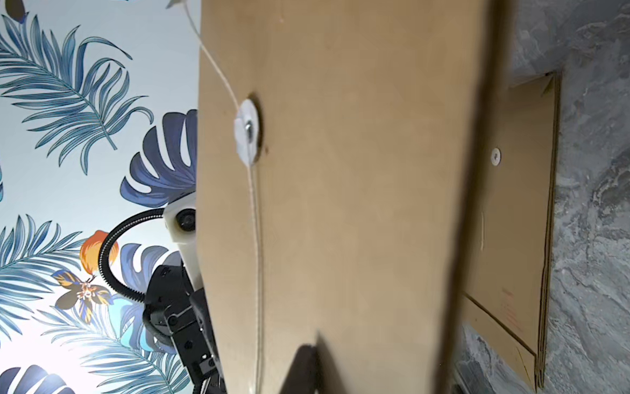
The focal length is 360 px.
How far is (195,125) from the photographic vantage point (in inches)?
28.54

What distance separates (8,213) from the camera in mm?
756

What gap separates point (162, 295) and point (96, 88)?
0.518 metres

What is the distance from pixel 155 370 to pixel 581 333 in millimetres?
793

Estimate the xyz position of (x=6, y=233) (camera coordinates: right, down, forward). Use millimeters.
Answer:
(-597, 62, 764)

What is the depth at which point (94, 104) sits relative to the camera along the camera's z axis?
0.716 meters

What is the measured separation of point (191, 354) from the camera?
0.344m

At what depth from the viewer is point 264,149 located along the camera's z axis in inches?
4.85

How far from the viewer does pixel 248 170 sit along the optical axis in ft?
0.454

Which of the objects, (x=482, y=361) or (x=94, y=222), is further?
(x=94, y=222)

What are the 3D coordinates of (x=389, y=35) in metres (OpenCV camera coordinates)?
(0.011, -0.022, 0.050)

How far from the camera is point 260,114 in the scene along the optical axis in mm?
124

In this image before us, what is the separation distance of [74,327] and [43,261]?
0.140 m

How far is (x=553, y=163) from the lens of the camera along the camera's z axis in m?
0.390

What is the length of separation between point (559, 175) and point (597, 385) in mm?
193

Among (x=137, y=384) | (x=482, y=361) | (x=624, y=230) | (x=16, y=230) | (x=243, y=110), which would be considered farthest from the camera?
(x=137, y=384)

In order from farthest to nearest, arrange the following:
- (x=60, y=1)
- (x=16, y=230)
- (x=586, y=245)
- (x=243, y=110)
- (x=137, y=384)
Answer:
(x=137, y=384) → (x=16, y=230) → (x=60, y=1) → (x=586, y=245) → (x=243, y=110)

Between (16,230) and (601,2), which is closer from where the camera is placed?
(601,2)

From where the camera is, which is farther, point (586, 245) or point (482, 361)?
point (482, 361)

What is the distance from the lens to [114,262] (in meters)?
0.779

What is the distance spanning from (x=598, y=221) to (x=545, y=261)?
86 millimetres

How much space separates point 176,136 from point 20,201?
0.318 m

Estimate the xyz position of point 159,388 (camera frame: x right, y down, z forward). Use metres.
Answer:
(-0.326, 0.375, 0.840)
